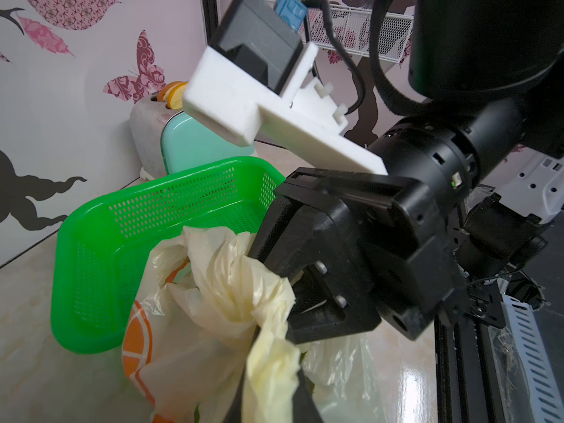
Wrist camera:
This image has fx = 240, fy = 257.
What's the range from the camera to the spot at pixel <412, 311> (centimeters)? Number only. 11
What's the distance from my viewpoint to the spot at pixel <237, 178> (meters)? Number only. 0.53
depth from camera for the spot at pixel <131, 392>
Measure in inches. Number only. 12
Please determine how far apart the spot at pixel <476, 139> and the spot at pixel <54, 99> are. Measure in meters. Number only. 0.65
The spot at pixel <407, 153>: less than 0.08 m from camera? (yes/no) No.
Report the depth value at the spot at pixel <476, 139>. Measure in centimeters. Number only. 13
